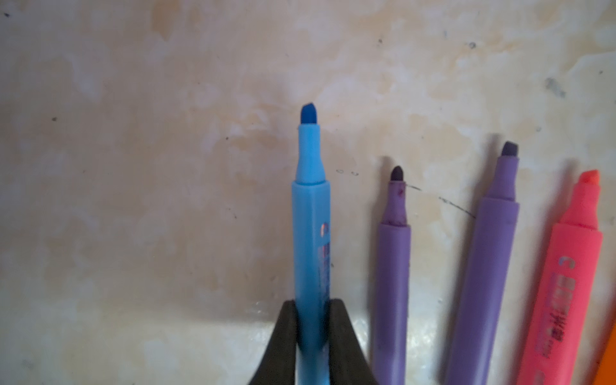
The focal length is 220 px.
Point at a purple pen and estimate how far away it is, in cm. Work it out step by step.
Location: (392, 267)
Edge pixels: (375, 274), (409, 276)
Apparent size = √((409 - 375)² + (276 - 274)²) = 34 px
Physical size ≈ 1.5 cm
Distance from the camera = focal length × physical size / apparent size = 220 × 1.5 / 34 = 9.7 cm
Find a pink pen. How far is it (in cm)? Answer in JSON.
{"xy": [567, 283], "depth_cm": 9.8}
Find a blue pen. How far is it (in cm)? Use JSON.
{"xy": [310, 214], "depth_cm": 7.6}
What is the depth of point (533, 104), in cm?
10.8
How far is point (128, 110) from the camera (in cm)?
11.3
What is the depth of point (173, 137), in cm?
11.3
